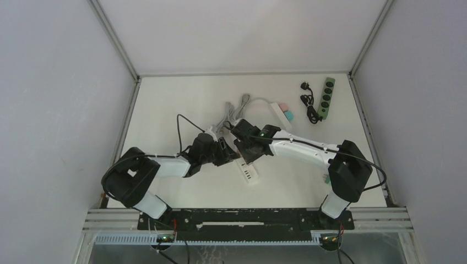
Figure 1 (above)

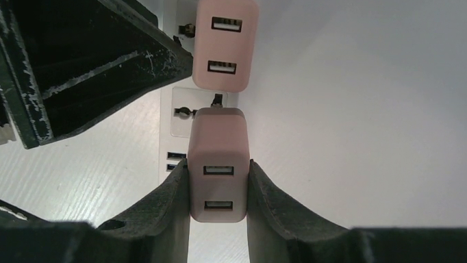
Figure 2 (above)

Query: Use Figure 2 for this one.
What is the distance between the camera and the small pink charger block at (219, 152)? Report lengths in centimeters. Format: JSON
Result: {"estimate_cm": 11.9}
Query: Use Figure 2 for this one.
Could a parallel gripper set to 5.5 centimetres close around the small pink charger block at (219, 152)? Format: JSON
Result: {"estimate": true}
